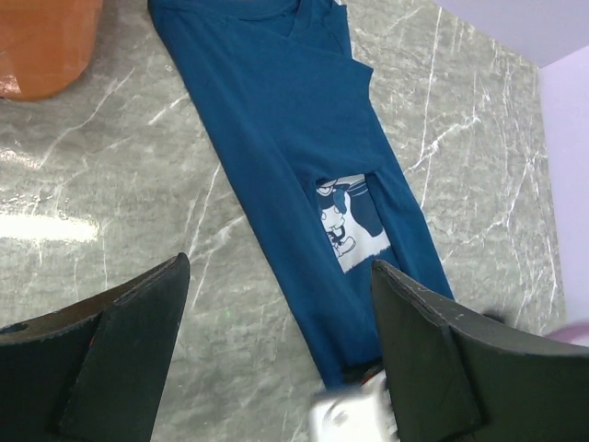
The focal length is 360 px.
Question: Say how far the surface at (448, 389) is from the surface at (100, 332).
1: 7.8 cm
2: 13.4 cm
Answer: 1

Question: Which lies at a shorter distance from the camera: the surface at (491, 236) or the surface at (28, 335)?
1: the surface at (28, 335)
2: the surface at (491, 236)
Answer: 1

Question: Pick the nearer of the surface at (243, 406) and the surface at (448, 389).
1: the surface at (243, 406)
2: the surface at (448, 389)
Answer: 2

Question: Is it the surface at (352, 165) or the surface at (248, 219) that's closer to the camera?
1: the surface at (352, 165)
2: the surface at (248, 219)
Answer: 2

